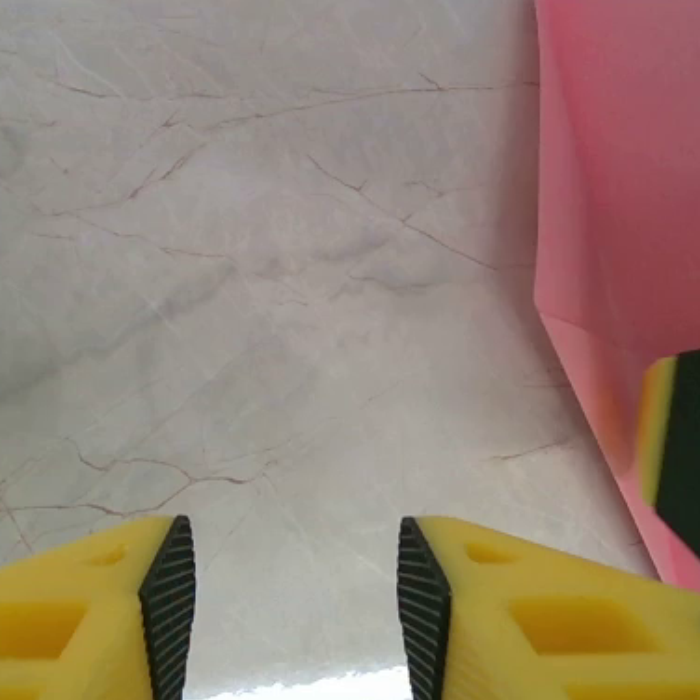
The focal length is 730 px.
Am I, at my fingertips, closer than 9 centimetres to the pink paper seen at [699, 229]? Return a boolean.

false

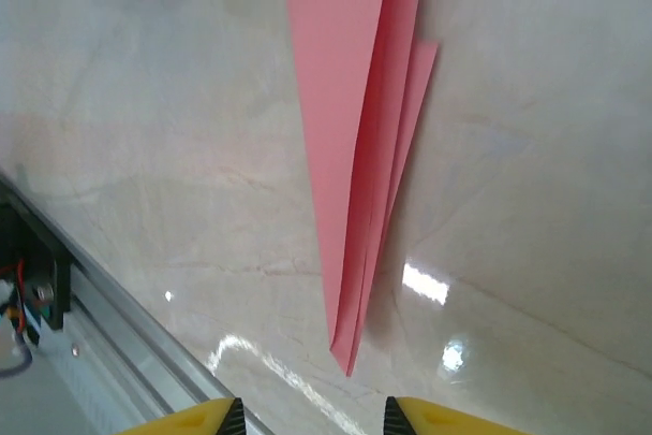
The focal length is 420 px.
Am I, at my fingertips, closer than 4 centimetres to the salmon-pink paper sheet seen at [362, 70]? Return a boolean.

false

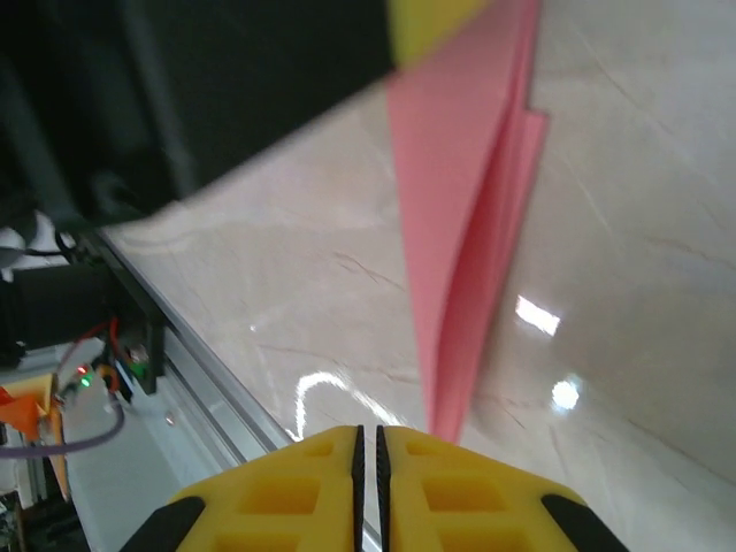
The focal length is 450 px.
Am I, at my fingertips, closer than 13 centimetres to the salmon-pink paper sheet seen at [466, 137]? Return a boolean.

true

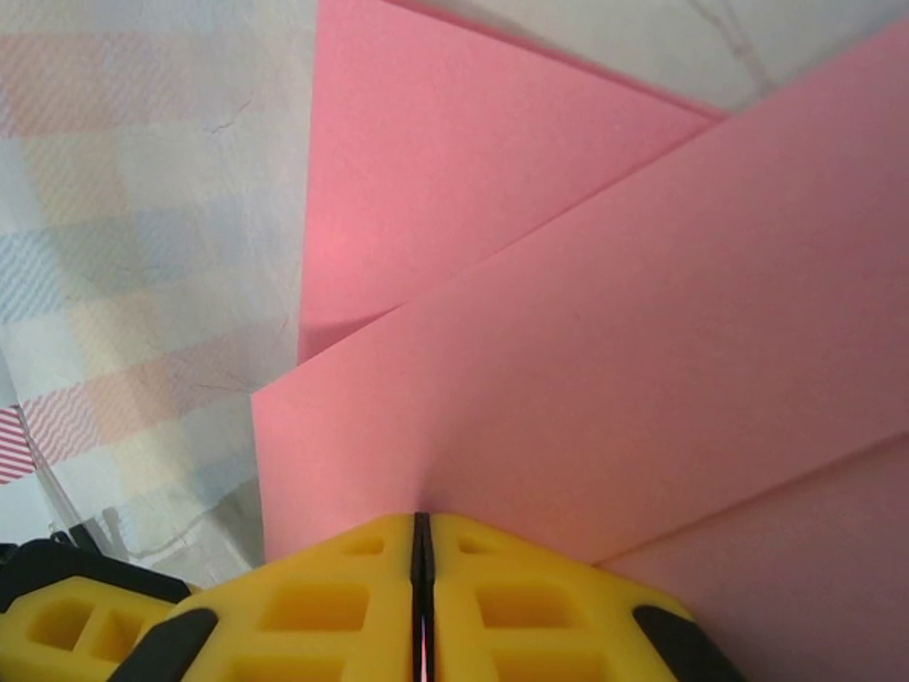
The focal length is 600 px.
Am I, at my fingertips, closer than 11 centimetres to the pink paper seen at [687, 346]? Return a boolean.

true

